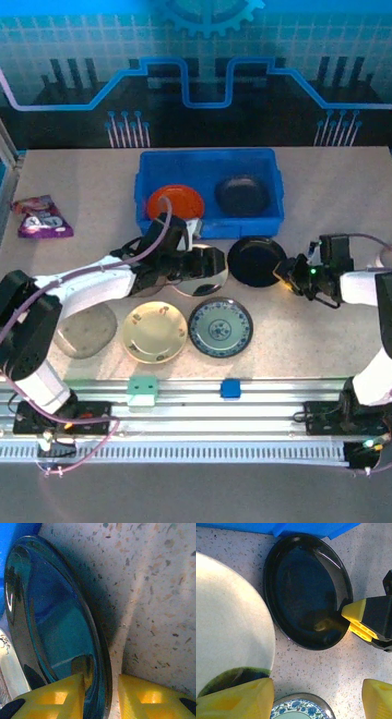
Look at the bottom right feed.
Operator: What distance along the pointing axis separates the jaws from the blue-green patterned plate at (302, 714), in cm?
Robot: 6.6
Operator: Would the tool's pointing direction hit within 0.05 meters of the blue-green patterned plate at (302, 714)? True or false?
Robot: False.
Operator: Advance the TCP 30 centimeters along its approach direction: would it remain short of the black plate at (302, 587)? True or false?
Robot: False.
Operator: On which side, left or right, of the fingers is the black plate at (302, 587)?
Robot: left
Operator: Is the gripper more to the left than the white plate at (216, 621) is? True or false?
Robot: False.
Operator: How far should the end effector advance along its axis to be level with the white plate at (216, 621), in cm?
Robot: 6.9
